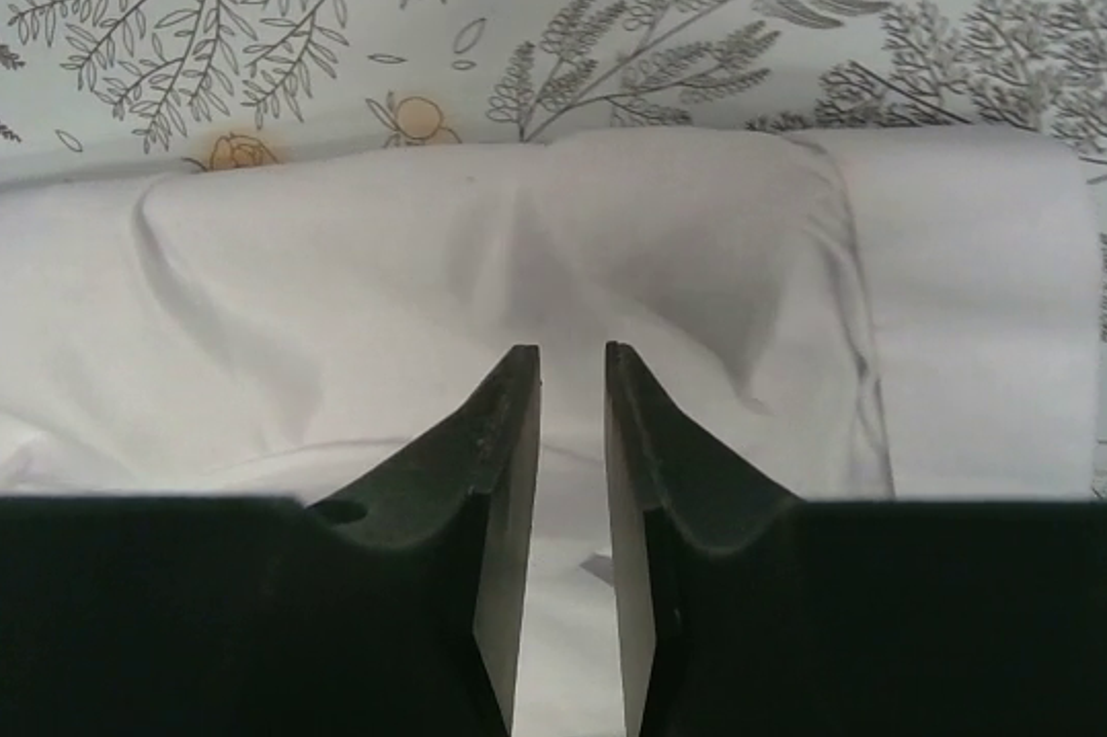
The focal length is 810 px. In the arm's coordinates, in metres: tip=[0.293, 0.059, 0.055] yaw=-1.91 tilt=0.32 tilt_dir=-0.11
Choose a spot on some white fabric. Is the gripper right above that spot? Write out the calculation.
White fabric: at (861, 306)
Going straight down, the gripper lands at: (582, 277)
Error right in the image: about 0.058 m
Error up in the image: about -0.002 m
Image right, in the arm's axes = (cos(yaw), sin(yaw)) = (cos(-1.91), sin(-1.91)) = (-0.333, -0.943)
Image up, in the arm's axes = (-sin(yaw), cos(yaw)) = (0.943, -0.333)
Move = error right * image right + error up * image up = 0.058 * (-0.333, -0.943) + (-0.002) * (0.943, -0.333) = (-0.021, -0.054) m
Goal = tip + move = (0.293, 0.059) + (-0.021, -0.054) = (0.272, 0.005) m
Length of the move = sqrt((-0.021)^2 + (-0.054)^2) = 0.058 m
Lined up (within 0.02 m)? 0.058 >= 0.02, so no
